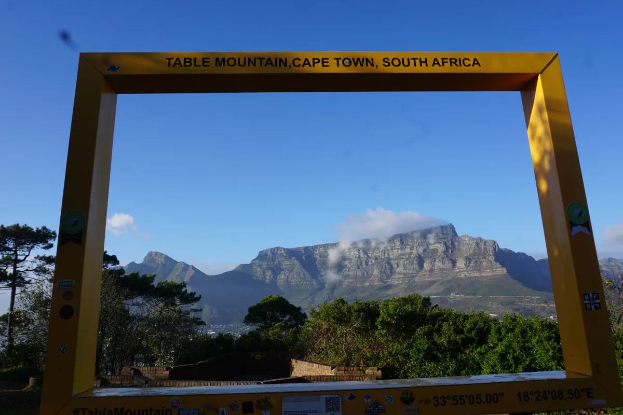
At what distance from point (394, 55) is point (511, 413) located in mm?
3838

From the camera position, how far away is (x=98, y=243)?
13.8ft

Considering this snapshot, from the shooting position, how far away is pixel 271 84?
15.6ft

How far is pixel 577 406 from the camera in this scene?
3.71m

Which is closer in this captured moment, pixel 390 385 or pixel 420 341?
pixel 390 385

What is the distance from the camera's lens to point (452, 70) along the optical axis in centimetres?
456

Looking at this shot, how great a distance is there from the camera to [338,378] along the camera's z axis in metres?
10.6

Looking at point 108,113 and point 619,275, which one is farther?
point 619,275

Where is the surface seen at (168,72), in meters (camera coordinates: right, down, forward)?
(-1.54, -1.46, 4.39)

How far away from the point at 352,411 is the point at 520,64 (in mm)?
4040

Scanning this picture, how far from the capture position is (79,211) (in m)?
3.88

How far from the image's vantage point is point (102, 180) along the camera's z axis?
4.27 m

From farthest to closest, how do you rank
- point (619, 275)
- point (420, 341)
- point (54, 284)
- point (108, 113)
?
point (619, 275) → point (420, 341) → point (108, 113) → point (54, 284)

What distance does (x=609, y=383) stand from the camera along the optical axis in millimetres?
3754

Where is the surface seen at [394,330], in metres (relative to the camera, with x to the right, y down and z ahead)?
(3.13, 4.65, 15.33)

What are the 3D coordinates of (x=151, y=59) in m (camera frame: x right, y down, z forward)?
(-1.74, -1.61, 4.41)

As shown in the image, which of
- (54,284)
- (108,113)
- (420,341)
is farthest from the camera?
(420,341)

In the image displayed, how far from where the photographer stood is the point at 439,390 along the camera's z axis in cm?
359

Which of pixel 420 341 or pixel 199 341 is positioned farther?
pixel 199 341

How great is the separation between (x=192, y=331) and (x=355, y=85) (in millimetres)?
20774

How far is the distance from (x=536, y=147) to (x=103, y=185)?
485 centimetres

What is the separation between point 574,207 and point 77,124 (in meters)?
5.10

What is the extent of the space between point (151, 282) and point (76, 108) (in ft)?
91.3
